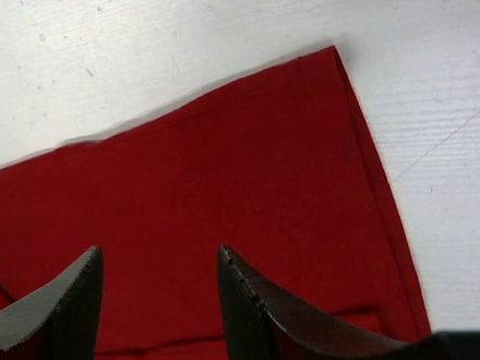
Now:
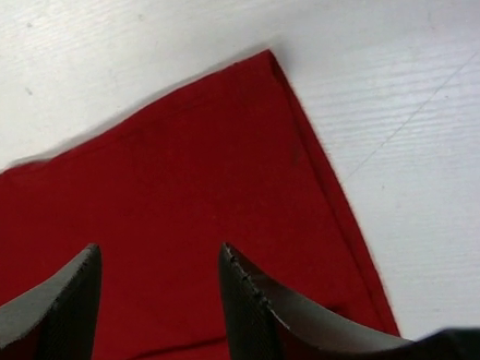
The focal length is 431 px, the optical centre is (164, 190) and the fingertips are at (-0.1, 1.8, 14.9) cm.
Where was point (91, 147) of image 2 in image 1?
[144, 131]
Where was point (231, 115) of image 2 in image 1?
[288, 108]
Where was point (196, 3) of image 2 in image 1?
out of view
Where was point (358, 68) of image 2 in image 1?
[420, 69]
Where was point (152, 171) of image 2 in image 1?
[202, 159]
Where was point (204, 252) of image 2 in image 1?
[244, 243]
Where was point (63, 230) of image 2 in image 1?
[106, 212]
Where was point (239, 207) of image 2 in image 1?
[285, 201]
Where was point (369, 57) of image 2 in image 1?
[432, 59]
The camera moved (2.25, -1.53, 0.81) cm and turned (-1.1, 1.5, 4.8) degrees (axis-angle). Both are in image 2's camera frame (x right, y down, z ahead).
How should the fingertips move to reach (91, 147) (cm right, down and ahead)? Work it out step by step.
In image 1: (144, 131)
Lens distortion: small
Without the rotation = (144, 131) rotated by (1.1, -1.5, -4.8) degrees = (127, 125)
Shift in x = 127 − 91 = 36 px
Pixels from centre = 127 − 164 = -37 px
Depth = (focal length × move right − pixels from centre × move ahead) / shift = (431 × 2.25 − (-37) × 0.81) / 36 = (969.75 − (-29.97)) / 36 = 999.72 / 36 = 27.8 cm
Right of the camera = (x − centre x) × depth / focal length = (91 − 164) × 27.8 / 431 = -4.7 cm
Down from the camera = (y − centre y) × depth / focal length = (147 − 190) × 27.8 / 431 = -2.8 cm
Offset = (right, down, depth) − fingertips = (-4.7, -2.8, 27.8) − (-0.1, 1.8, 14.9) = (-4.6, -4.6, 12.9) cm
Between the fingers? no
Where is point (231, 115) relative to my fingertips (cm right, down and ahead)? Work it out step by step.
In image 1: (288, 108)
Lens distortion: small
Without the rotation = (288, 108) rotated by (1.1, -1.5, -4.8) degrees = (269, 90)
Shift in x = 269 − 231 = 38 px
Pixels from centre = 269 − 164 = 105 px
Depth = (focal length × move right − pixels from centre × move ahead) / shift = (431 × 2.25 − 105 × 0.81) / 38 = (969.75 − 85.05) / 38 = 884.7 / 38 = 23.3 cm
Right of the camera = (x − centre x) × depth / focal length = (231 − 164) × 23.3 / 431 = 3.6 cm
Down from the camera = (y − centre y) × depth / focal length = (115 − 190) × 23.3 / 431 = -4.1 cm
Offset = (right, down, depth) − fingertips = (3.6, -4.1, 23.3) − (-0.1, 1.8, 14.9) = (3.7, -5.9, 8.4) cm
Between the fingers? no
